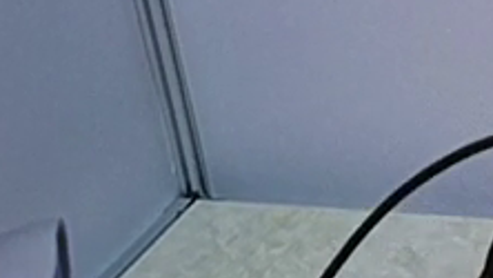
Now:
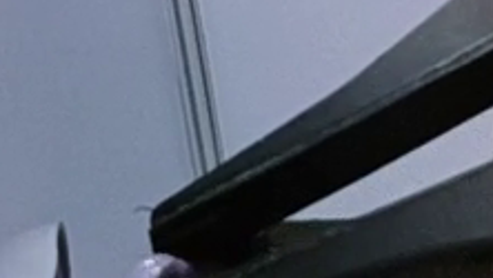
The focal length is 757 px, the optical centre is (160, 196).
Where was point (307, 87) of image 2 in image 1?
out of view
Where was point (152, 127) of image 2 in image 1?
out of view
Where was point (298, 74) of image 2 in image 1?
out of view
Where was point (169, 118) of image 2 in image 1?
out of view
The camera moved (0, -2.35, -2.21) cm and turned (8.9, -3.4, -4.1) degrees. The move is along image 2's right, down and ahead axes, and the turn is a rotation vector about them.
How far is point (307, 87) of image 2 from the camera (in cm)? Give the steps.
Same point in image 1: out of view, so can't triangulate
Depth ≈ 88.7 cm
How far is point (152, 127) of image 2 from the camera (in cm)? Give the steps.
Same point in image 1: out of view, so can't triangulate
Depth ≈ 90.7 cm
